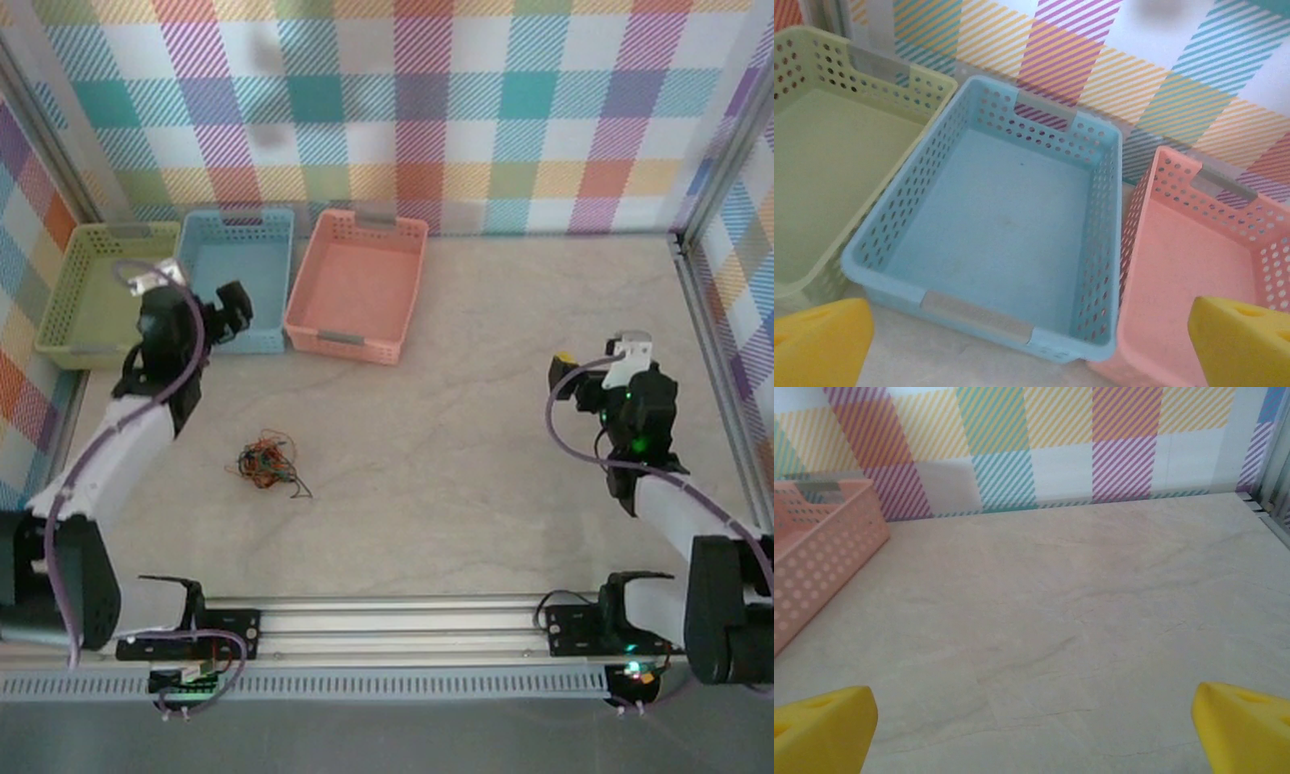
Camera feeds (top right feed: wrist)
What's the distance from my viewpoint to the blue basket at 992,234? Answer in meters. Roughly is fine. 0.36 m
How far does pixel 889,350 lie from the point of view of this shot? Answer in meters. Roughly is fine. 0.26 m
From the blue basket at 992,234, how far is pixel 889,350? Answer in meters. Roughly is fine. 0.15 m
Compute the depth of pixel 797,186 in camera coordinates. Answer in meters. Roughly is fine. 0.33 m
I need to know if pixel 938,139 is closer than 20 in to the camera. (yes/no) yes
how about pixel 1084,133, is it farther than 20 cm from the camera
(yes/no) yes
